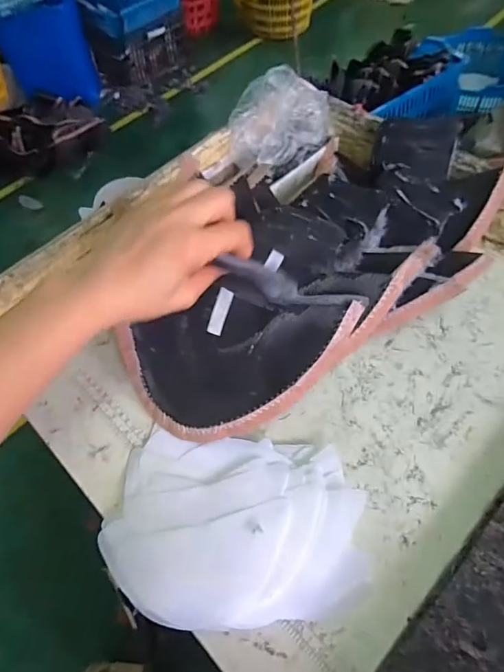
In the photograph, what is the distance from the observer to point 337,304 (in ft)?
1.317

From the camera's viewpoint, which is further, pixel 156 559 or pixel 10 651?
pixel 10 651

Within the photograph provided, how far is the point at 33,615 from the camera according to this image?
1.081 meters

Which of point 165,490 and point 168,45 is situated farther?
point 168,45

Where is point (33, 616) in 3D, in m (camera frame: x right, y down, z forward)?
(-0.538, 0.689, 1.081)

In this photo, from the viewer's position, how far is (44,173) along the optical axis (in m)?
1.950

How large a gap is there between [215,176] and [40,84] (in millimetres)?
1933

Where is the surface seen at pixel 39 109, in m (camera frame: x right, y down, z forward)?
(-0.965, -1.027, 1.993)

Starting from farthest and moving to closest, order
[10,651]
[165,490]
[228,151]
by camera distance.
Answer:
1. [10,651]
2. [228,151]
3. [165,490]

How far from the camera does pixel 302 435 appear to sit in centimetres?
43.1

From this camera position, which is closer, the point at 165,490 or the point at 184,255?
the point at 184,255

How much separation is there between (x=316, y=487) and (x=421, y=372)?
17.1cm

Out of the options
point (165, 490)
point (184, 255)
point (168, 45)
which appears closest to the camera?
point (184, 255)

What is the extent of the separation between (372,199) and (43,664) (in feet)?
4.098

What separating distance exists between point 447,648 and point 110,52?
2.419 meters

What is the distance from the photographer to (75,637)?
1.078 m

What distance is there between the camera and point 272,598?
33.7cm

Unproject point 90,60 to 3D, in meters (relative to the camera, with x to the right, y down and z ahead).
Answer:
(-0.754, -1.291, 2.055)

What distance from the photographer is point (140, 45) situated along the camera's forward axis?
2060 millimetres

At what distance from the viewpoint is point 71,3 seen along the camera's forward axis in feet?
6.061

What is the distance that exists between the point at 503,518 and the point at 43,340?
1.247 ft

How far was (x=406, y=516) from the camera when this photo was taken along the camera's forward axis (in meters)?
0.386

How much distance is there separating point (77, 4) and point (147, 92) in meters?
0.461
